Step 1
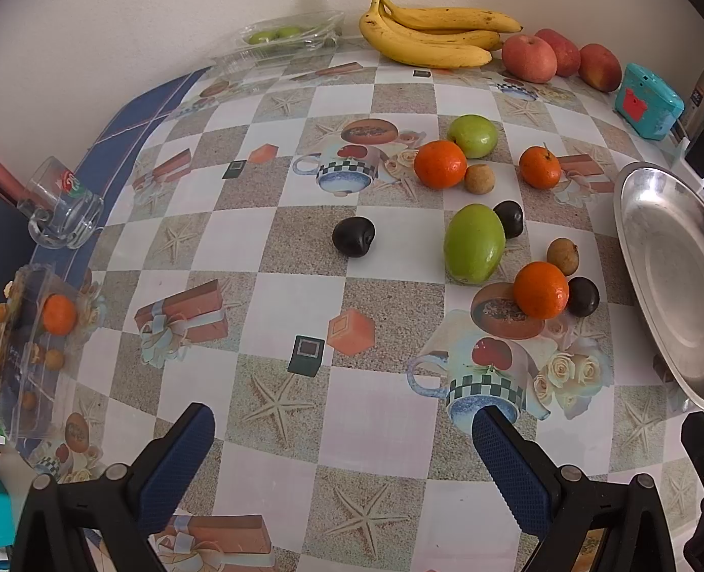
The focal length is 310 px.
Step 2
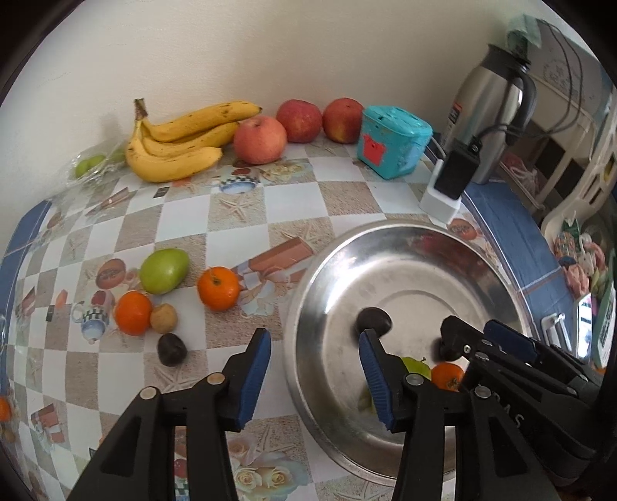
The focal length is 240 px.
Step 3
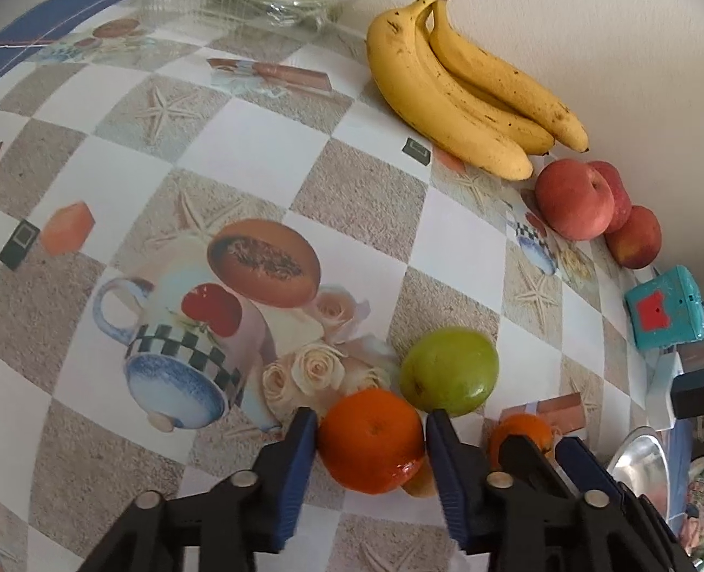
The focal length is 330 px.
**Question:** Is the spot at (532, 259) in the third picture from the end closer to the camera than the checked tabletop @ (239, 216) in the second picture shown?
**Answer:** Yes.

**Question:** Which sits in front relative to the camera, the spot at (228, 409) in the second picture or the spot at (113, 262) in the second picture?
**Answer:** spot at (228, 409) in the second picture

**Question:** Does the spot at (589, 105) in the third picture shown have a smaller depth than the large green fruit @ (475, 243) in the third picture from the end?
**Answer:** No.

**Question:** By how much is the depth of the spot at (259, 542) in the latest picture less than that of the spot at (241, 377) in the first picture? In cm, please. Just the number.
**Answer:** 13.5

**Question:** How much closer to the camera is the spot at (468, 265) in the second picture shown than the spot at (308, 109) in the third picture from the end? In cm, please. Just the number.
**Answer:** 8.7

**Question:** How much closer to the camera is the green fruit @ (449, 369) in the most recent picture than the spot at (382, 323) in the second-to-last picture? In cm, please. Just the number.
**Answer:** 5.6

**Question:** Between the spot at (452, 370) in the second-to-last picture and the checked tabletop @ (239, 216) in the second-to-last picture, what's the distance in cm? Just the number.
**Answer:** 25.5

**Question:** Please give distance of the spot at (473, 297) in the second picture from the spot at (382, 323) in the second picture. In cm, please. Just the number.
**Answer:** 12.3

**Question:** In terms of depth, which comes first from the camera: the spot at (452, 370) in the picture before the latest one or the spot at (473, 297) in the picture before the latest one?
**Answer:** spot at (452, 370) in the picture before the latest one

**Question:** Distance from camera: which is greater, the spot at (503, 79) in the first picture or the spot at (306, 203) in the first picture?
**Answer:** spot at (503, 79) in the first picture

